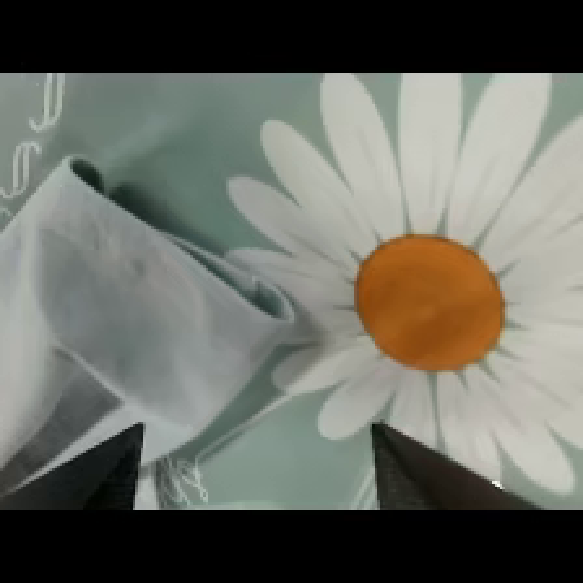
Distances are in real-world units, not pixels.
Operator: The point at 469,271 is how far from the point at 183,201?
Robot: 3.4 in
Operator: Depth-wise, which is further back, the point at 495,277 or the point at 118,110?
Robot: the point at 118,110
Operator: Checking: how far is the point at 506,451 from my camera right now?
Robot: 6.6 in
